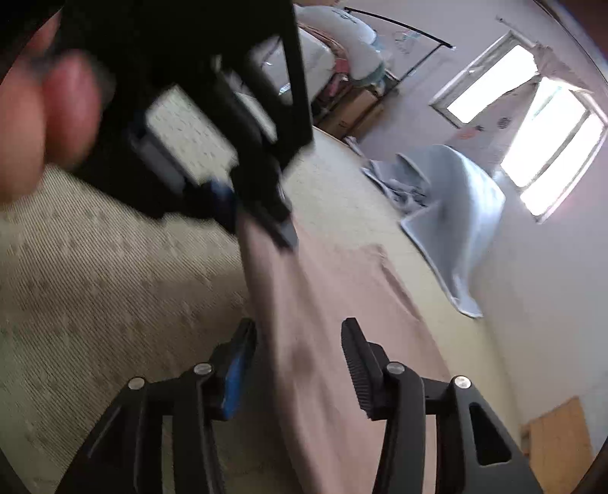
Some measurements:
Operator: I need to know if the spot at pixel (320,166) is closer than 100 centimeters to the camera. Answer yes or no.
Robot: Yes.
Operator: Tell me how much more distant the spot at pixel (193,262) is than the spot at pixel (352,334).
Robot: 4.2 centimeters.
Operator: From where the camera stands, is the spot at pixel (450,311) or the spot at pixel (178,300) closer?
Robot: The spot at pixel (178,300).
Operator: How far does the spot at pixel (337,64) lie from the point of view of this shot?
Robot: 77.5 centimeters.
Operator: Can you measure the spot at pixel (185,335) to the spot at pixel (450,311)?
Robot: 59.1 centimeters.
